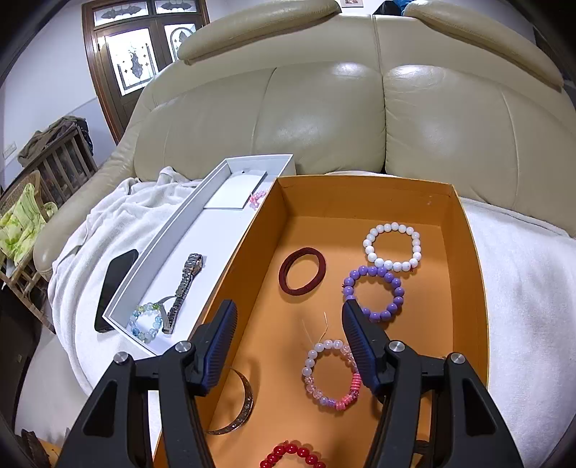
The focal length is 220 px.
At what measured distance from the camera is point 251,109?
0.379 metres

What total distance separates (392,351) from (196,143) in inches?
20.27

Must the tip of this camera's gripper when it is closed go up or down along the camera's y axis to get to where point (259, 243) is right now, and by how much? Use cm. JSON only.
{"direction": "up", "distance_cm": 3.8}

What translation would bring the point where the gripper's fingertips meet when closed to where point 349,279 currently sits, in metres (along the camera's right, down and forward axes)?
(0.056, -0.005, 0.063)

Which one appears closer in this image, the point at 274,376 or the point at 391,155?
the point at 274,376

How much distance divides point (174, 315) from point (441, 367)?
236mm

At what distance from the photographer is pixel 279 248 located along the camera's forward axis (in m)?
0.248

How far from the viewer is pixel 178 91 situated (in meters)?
0.526

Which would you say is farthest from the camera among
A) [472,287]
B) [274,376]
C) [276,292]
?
[276,292]

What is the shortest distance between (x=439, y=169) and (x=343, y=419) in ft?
1.192

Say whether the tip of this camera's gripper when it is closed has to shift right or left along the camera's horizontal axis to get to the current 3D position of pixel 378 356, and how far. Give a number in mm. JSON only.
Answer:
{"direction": "right", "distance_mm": 34}

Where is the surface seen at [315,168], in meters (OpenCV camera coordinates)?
(0.048, -0.136, 0.367)

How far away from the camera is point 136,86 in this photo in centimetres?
172.0

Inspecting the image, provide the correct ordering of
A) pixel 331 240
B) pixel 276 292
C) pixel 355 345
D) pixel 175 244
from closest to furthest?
pixel 355 345
pixel 276 292
pixel 331 240
pixel 175 244

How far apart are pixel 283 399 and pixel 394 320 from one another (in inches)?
4.43

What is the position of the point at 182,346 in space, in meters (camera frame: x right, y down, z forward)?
(-0.041, 0.039, 0.073)

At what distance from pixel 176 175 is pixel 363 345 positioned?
508 mm

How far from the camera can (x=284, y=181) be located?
0.243m

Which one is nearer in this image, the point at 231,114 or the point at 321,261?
the point at 321,261

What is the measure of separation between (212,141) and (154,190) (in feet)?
0.531

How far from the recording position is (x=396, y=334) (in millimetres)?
157

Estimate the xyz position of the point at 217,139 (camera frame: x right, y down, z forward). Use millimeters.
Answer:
(-149, -225, 410)

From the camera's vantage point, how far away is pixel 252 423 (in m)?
0.135

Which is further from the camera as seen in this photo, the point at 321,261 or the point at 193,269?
the point at 193,269

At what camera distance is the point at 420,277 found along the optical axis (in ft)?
0.605

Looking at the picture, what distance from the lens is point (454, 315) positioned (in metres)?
0.148

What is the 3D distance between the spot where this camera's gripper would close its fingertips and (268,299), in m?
0.083
